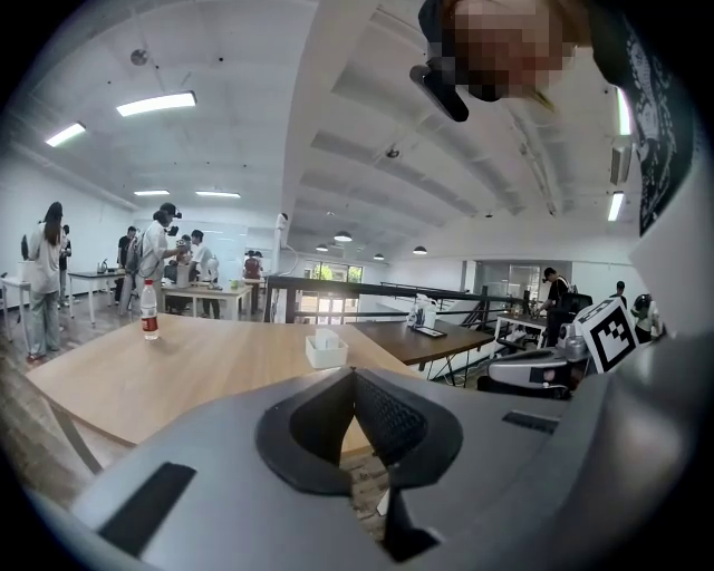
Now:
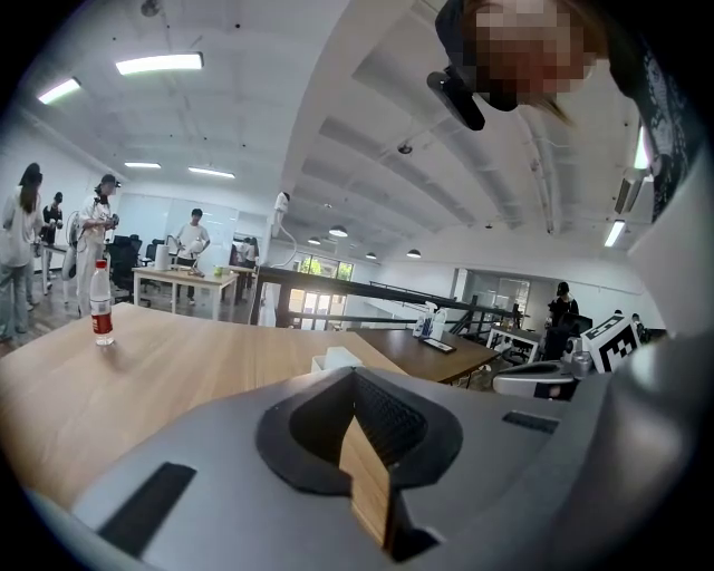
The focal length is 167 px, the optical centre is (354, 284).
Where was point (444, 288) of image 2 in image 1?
[454, 281]
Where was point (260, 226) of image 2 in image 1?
[269, 239]
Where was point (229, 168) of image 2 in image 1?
[233, 189]
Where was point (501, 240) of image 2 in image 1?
[505, 227]
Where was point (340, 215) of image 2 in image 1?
[344, 221]
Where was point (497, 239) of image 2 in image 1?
[500, 227]
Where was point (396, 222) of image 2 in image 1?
[399, 221]
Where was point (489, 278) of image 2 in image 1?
[499, 267]
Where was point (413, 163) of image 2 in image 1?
[406, 163]
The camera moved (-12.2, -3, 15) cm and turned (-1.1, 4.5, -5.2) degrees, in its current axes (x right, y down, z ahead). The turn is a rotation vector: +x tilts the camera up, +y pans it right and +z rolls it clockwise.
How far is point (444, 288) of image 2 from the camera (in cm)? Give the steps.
In image 1: (454, 281)
Lens distortion: too large to triangulate
Depth by eye ≈ 510.8 cm
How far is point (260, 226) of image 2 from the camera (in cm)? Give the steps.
In image 1: (269, 239)
Lens distortion: too large to triangulate
Depth by eye ≈ 456.6 cm
